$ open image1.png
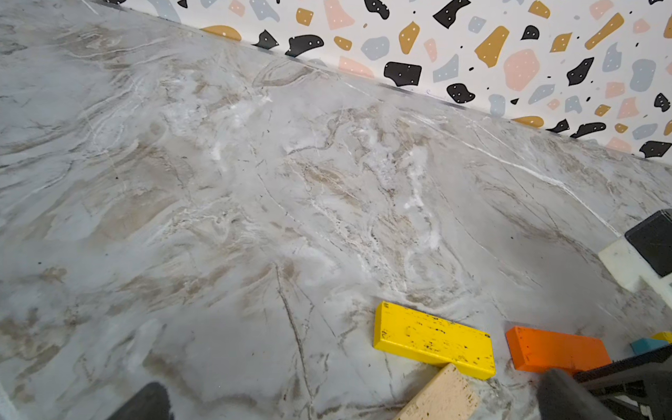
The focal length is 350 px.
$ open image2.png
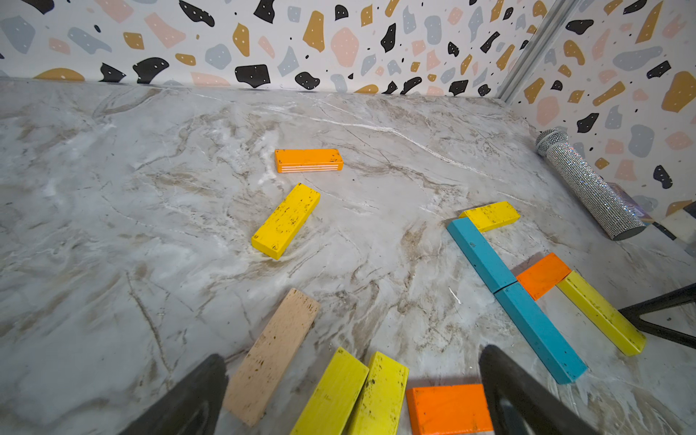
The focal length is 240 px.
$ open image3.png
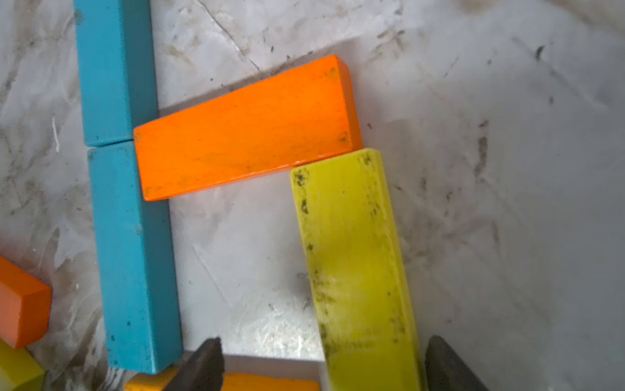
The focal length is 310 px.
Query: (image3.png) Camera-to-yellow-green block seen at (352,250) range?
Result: 93 mm
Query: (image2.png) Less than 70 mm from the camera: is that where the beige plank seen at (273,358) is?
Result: No
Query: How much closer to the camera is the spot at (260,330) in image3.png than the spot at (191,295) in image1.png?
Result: 115 mm
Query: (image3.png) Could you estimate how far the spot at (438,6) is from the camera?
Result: 91 mm
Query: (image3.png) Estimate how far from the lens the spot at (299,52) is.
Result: 110 mm
